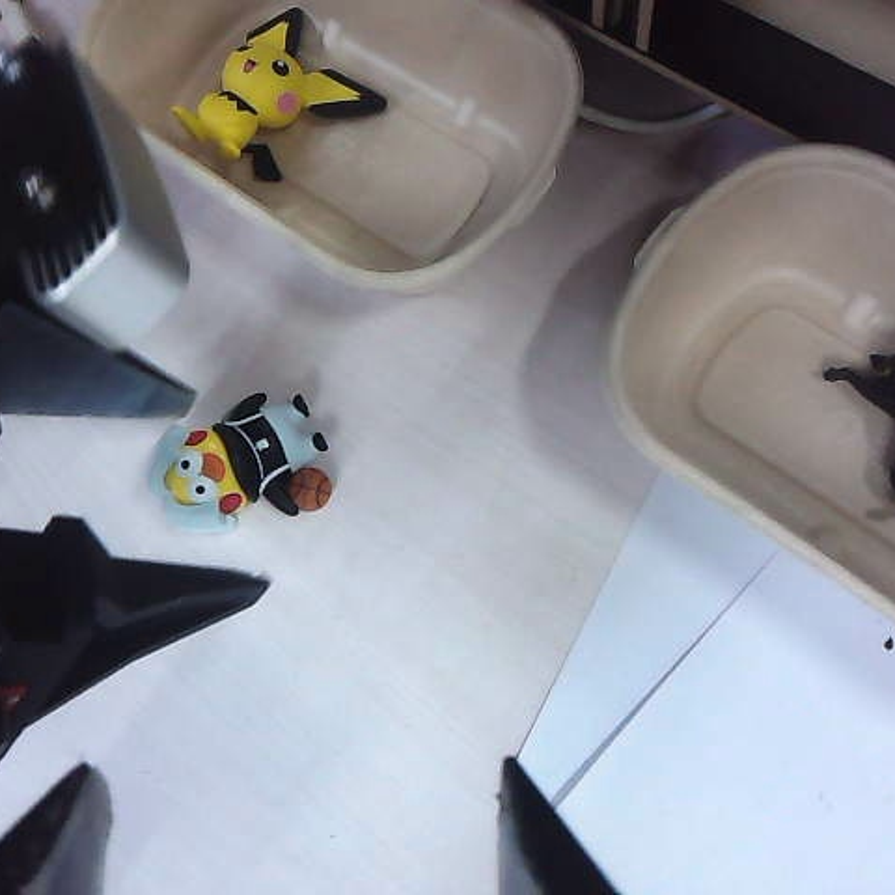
Break down the path from the hand to the yellow doll at pixel 267,90 into its three gripper-frame parts.
A: 4 cm right / 2 cm up / 30 cm forward
B: 4 cm right / 2 cm down / 30 cm forward
C: 4 cm left / 2 cm down / 30 cm forward
D: 4 cm left / 2 cm up / 30 cm forward
D
Would the tool's pointing direction hit within 4 cm of the bird figurine at pixel 248,467?
A: Yes
B: No
B
Along the gripper's pointing direction, how far is the fingertip plane from the bird figurine at pixel 248,467?
A: 18 cm
B: 8 cm
C: 4 cm
A
